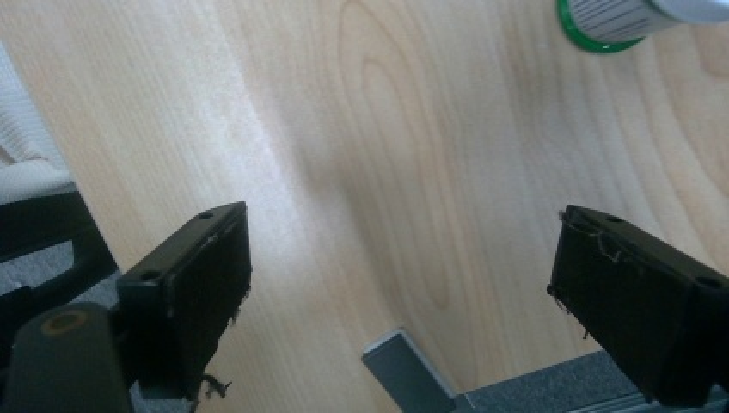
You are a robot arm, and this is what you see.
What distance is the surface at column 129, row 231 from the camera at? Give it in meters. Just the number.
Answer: 0.152
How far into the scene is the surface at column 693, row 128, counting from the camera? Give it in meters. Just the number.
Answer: 0.142
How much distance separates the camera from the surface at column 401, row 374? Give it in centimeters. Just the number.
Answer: 16.1
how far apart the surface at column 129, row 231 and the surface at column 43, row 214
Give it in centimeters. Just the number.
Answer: 20.6
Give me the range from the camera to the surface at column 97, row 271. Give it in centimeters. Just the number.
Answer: 36.9
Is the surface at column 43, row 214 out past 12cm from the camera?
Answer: yes
